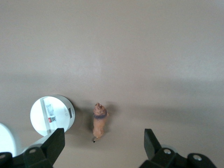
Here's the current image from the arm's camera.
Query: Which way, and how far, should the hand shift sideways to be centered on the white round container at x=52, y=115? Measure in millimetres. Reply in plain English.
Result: That's 156 mm left.
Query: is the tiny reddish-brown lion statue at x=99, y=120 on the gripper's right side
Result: no
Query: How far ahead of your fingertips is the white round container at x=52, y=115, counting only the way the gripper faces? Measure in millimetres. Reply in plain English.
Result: 204 mm forward.
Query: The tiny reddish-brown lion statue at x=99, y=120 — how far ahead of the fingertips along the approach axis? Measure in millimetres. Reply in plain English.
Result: 164 mm more.
